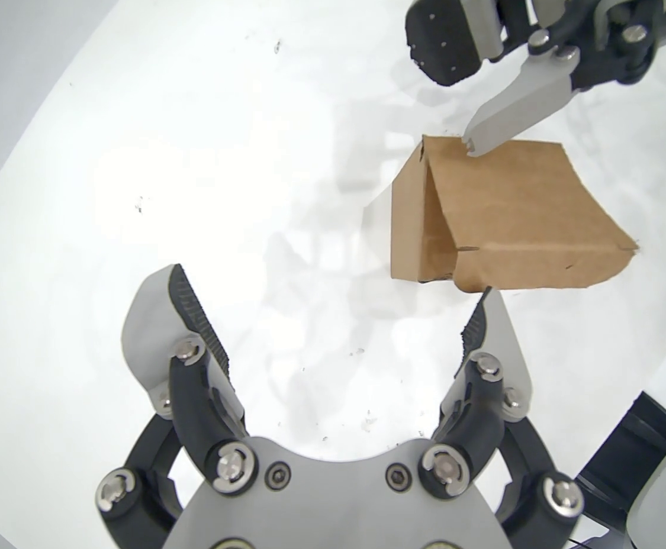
* **the spot at pixel (96,24) distance to camera:** 23.4 cm
* **the spot at pixel (601,348) distance to camera:** 23.4 cm
* **the spot at pixel (125,246) distance to camera:** 23.8 cm
* **the spot at pixel (120,371) distance to camera:** 24.1 cm
* **the spot at pixel (546,96) distance to camera:** 11.3 cm
* **the spot at pixel (616,525) distance to camera:** 52.1 cm
* **the spot at pixel (269,351) range from camera:** 23.9 cm
* **the spot at pixel (546,96) to the spot at pixel (601,348) straight line:** 23.7 cm
